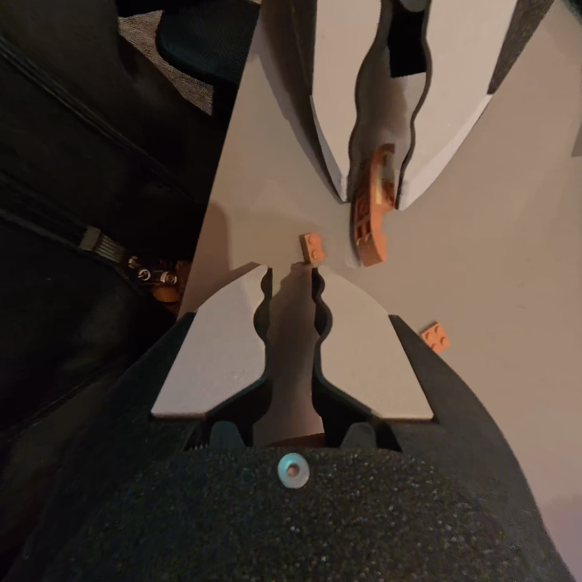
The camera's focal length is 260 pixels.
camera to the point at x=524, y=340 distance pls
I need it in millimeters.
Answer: 189 millimeters.
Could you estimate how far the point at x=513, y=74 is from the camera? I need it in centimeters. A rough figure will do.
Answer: 20 centimeters.
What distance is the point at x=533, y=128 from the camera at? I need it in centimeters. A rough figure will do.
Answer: 20 centimeters.
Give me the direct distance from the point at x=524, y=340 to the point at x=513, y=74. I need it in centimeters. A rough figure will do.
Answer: 21 centimeters.
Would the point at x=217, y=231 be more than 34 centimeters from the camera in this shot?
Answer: No.
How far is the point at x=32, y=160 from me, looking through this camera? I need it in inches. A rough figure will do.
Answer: 3 inches.
